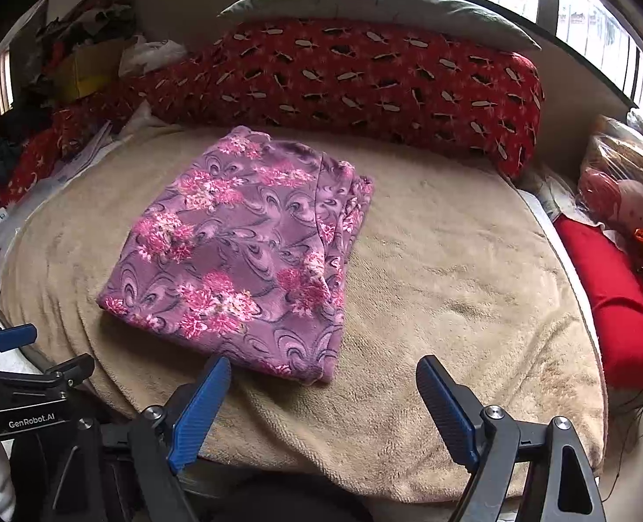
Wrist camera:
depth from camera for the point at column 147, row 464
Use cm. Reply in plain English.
From the viewpoint of this photo, the point at column 147, row 464 is 4.2 cm away.
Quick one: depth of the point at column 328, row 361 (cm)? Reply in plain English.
The z-distance from the camera to the point at column 328, row 361 is 18.2 cm.
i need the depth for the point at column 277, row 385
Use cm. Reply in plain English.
The point at column 277, row 385 has a depth from the camera of 17.8 cm.
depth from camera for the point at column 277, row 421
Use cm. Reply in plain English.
From where the picture was taken, the point at column 277, row 421 is about 16.0 cm away.
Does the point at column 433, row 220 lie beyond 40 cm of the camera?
no
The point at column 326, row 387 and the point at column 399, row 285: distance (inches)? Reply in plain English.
A string stretched from the point at column 326, row 387 to the point at column 399, row 285 would measure 4.7 in.
